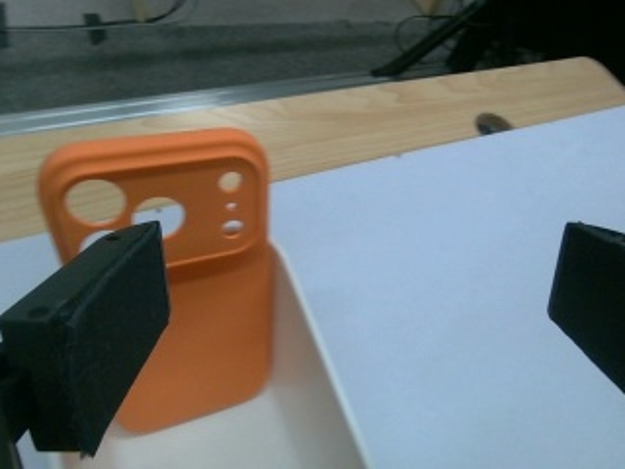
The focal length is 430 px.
(1) Need to know the nearer one: the spot at pixel <495, 266> or the case @ <194, 331>.
Solution: case @ <194, 331>
(2) What distance is there between the spot at pixel <385, 321> and the case @ <194, 331>? I need it in cm. Leave out the unit.
Solution: 14.4
(3) Estimate the camera's range to the spot at pixel <401, 170>. I need it in cm. Leave out the unit.
Solution: 35.8
(4) How much farther off is the spot at pixel <458, 137> than the spot at pixel <459, 317>? I need it in cm. Leave out the unit.
Solution: 12.8
